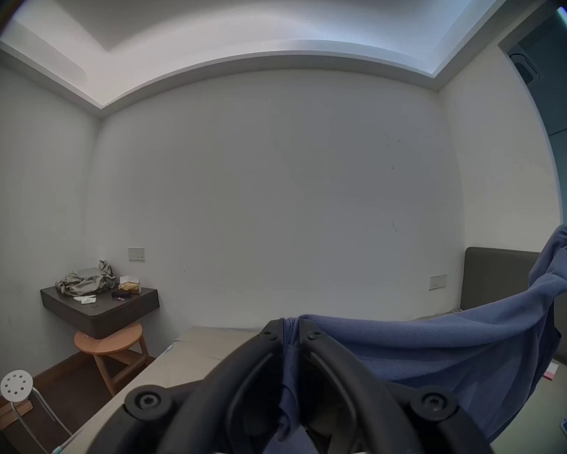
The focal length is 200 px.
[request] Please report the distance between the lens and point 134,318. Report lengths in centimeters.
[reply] Looks like 90.7 cm.
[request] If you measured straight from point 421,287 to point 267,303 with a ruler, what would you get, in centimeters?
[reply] Close to 104.8 cm.
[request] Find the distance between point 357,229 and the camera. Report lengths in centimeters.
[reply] Point 357,229 sits about 113.8 cm away.
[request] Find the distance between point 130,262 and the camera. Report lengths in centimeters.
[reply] 121.5 cm.
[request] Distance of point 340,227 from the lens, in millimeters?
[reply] I'd estimate 1144 mm.
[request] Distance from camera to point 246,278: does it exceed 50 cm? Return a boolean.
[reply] true
